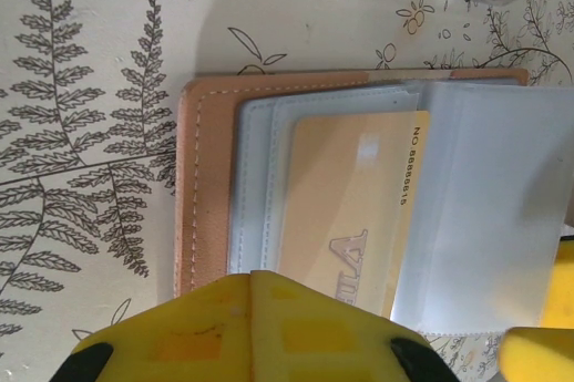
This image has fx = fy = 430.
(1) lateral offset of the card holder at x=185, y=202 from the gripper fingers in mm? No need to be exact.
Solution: left 14 millimeters
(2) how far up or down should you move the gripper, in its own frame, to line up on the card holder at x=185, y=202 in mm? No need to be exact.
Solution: up 18 millimeters
